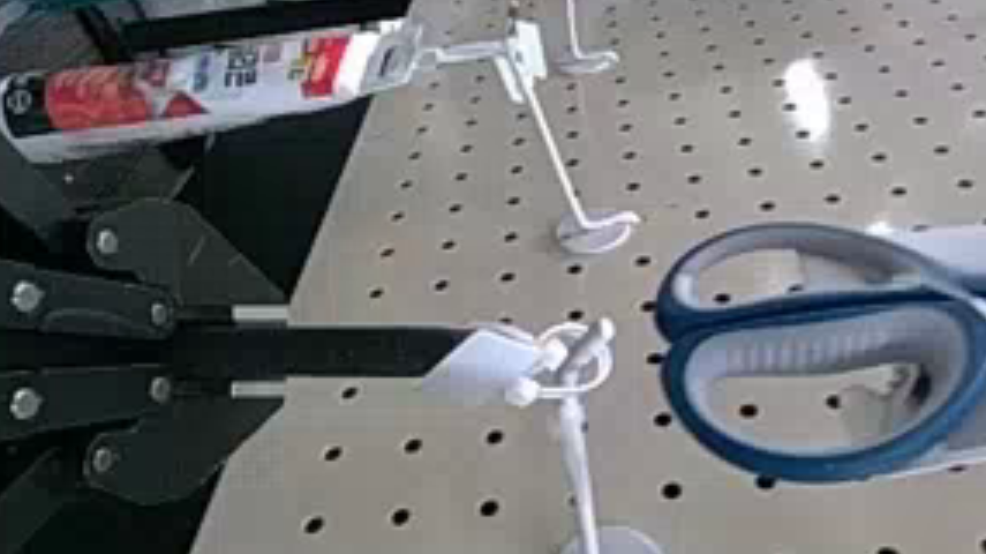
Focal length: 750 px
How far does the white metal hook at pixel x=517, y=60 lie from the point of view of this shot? That's 28.5 centimeters.
